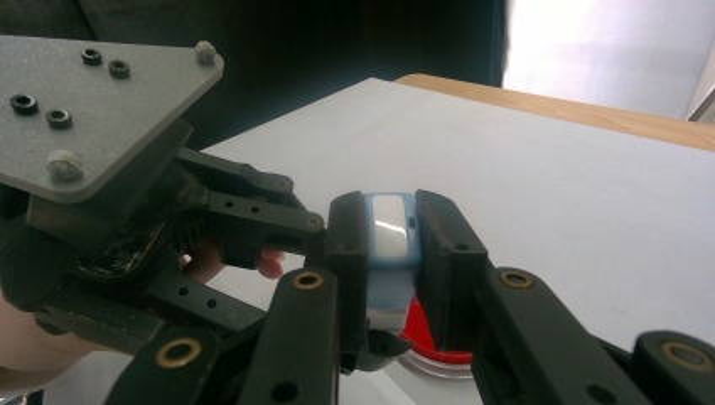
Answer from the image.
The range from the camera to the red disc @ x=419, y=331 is 20.6 cm.
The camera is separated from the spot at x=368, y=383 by 19.9 cm.
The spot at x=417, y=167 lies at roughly 36.9 cm from the camera.
